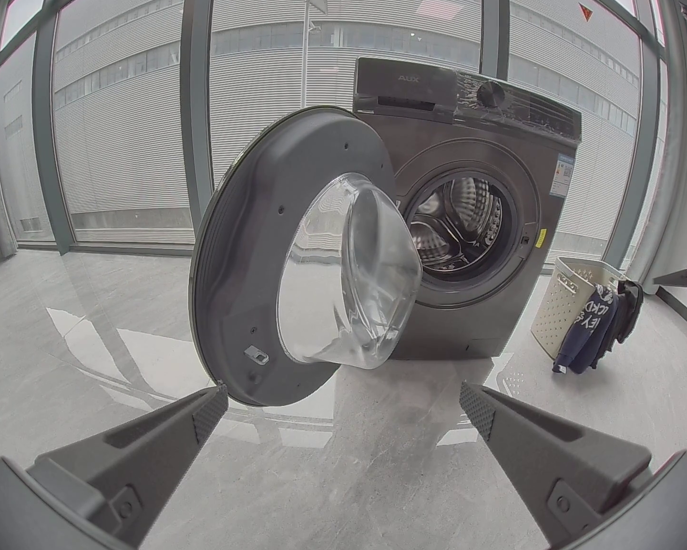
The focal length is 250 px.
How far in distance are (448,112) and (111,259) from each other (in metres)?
2.02

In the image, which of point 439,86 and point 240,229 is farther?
point 439,86

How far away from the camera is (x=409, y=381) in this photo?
0.74 metres

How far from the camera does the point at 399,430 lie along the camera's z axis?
0.60 metres

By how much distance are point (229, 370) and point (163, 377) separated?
0.68 meters

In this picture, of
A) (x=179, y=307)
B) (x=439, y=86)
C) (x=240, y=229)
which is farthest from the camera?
(x=179, y=307)

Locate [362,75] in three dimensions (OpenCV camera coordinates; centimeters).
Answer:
(4.1, -40.2, 41.3)

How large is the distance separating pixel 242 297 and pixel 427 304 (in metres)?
0.58

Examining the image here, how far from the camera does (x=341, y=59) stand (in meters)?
0.93

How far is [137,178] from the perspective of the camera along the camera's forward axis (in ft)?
3.89

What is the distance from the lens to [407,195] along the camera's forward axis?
54.7 cm

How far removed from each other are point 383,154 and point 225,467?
2.472 feet

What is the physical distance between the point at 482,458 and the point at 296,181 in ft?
2.49

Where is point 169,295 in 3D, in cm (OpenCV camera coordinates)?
(-84.0, 10.7, 104.2)

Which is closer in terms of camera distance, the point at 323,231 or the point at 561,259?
the point at 323,231

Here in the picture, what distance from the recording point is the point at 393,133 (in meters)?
0.47

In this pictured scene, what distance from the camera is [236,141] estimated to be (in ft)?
3.73

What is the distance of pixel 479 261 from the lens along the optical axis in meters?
0.67

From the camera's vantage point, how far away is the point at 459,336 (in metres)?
0.75

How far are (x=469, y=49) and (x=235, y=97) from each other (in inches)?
48.06

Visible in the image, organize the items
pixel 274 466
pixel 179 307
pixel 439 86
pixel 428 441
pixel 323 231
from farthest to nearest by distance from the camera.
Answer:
pixel 179 307 → pixel 428 441 → pixel 274 466 → pixel 439 86 → pixel 323 231

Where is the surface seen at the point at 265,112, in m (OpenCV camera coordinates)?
(-0.390, -0.813, 1.067)

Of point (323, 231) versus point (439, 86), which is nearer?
point (323, 231)
